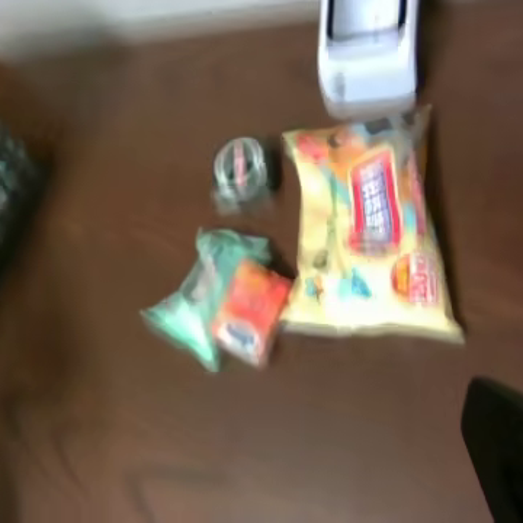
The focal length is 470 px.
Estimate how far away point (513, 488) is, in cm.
8.1
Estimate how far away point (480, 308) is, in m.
0.359
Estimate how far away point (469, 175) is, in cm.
40.1
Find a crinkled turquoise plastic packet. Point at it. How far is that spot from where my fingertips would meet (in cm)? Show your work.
Where the fingertips would meet: at (206, 432), depth: about 9.5 cm
Crinkled turquoise plastic packet: at (180, 317), depth: about 43.8 cm
Forward = object depth - fingertip depth = 43.8 - 9.5 = 34.3 cm
Right of the fingertips: about -2.5 cm
Down from the fingertips: about 1.9 cm
Straight-line distance = sqrt(forward^2 + right^2 + down^2) = sqrt(34.3^2 + (-2.5)^2 + 1.9^2) = 34.4 cm
